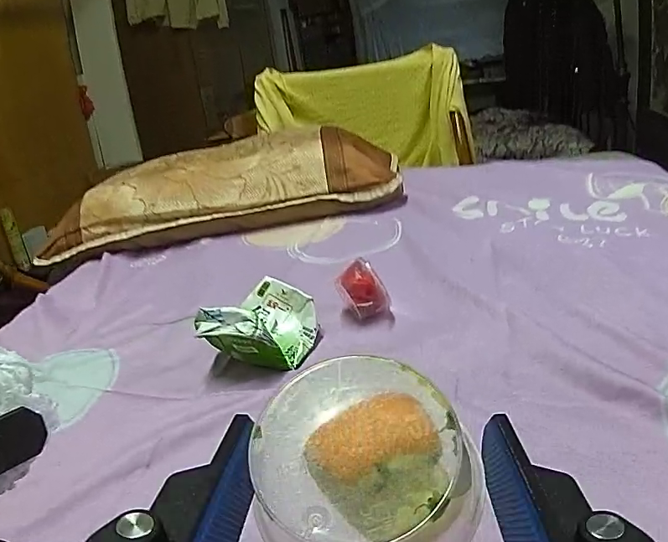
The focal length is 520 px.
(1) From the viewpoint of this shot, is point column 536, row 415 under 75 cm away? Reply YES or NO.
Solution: YES.
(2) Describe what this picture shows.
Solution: A gripper holds a clear round container with orange and green contents over a purple cloth, with a crumpled green-and-white carton, a small red item, a pillow and a chair draped in yellow beyond it.
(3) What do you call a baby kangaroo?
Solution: A joey
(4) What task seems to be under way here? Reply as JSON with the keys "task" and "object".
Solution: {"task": "gripping or moving a container", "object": "clear round container with orange and green contents"}
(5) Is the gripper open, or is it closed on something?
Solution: Closed around a clear container
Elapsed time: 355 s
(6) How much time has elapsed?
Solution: The elapsed time is 355 seconds.
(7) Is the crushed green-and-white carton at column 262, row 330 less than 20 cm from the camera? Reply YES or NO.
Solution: NO.
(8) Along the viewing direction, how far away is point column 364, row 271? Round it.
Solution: 47 cm.
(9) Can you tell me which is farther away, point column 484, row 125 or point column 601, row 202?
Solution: Point column 484, row 125.
